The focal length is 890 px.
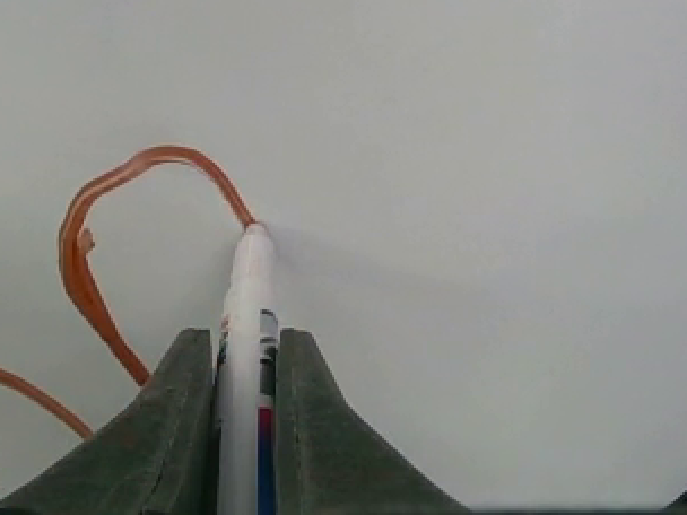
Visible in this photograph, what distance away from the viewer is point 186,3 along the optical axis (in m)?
0.165

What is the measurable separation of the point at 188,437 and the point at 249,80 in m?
0.093

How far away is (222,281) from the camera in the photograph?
191 millimetres

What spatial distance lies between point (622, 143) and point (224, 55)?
9.8 cm

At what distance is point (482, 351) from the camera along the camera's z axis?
0.726 ft

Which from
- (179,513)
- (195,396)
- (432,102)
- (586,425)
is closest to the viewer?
(179,513)

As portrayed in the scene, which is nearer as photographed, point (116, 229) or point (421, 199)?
point (116, 229)

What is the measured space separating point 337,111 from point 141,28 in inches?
1.73

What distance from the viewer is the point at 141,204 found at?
178 mm

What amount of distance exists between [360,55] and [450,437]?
102 mm

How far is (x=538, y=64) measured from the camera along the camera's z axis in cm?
19.6

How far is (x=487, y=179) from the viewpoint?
0.203 metres

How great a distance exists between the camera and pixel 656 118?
21.2 cm

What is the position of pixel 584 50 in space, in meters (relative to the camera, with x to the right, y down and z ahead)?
(0.053, -0.046, 0.198)

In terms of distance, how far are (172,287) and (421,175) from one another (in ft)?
0.195

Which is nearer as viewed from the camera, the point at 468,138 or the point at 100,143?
the point at 100,143

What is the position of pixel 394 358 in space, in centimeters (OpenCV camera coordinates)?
(1.2, 2.4, 21.3)

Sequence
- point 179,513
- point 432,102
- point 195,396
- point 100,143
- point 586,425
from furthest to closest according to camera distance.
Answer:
point 586,425 > point 432,102 > point 100,143 > point 195,396 > point 179,513

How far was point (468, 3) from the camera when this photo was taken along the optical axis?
18.5 cm

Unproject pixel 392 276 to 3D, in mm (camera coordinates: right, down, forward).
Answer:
(11, 4, 204)

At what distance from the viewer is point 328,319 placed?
0.203 metres

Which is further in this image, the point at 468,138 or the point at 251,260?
the point at 468,138

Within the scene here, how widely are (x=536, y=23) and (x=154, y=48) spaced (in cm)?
8.2
